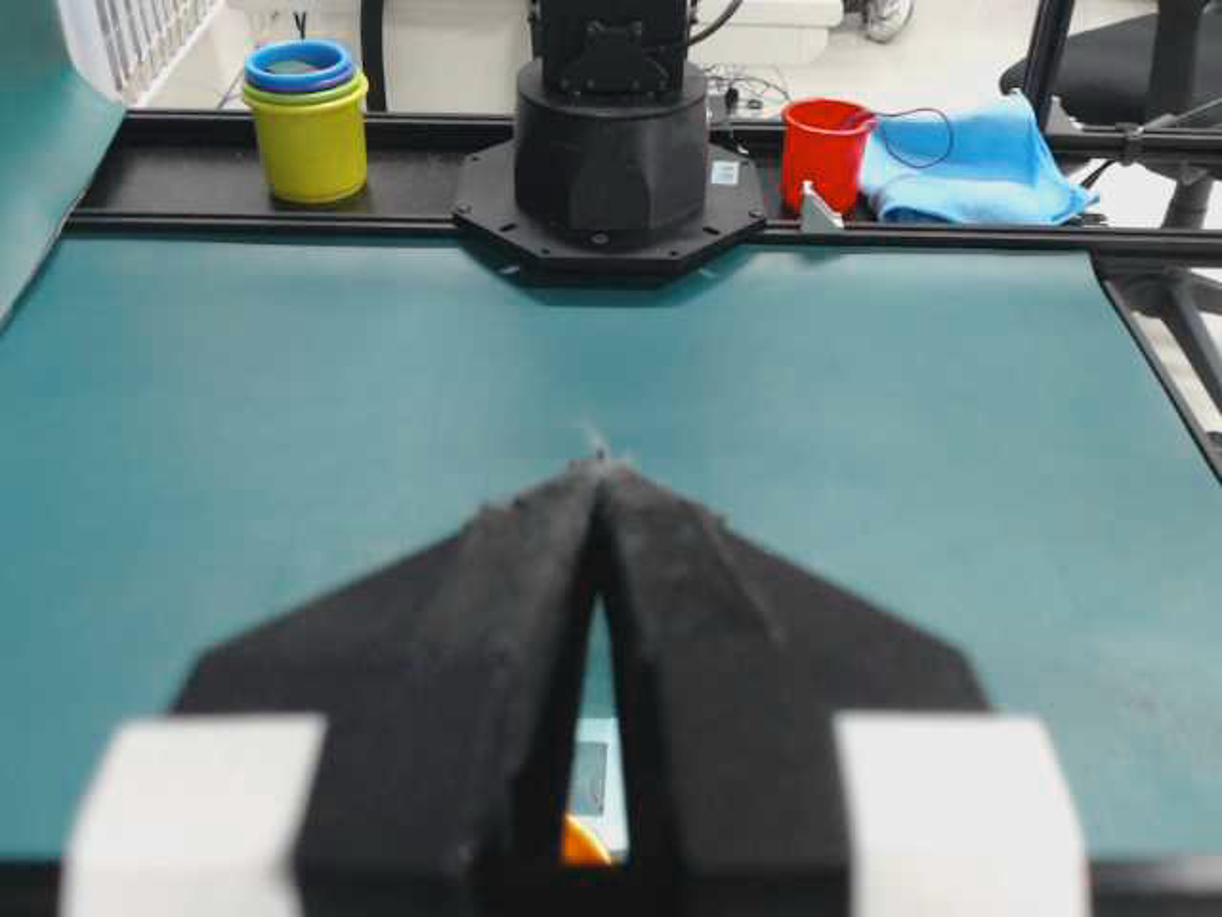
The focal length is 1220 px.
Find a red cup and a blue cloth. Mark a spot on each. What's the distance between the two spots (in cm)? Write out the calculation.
Red cup: pixel (825, 151), depth ≈ 86.9 cm
Blue cloth: pixel (955, 161), depth ≈ 93.2 cm
Offset in the image plane ≈ 11.2 cm
Depth offset = 93.2 - 86.9 = 6.3 cm
Straight-line distance = √(offset in the image plane² + depth offset²) = √(11.2² + 6.3²) = 12.9 cm
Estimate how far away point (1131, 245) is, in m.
0.836
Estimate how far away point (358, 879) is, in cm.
8.6
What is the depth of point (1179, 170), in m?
0.978
